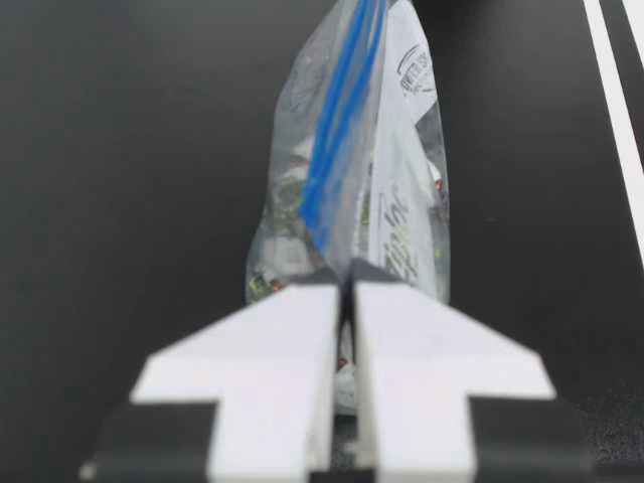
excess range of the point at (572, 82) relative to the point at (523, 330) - 10.2 centimetres
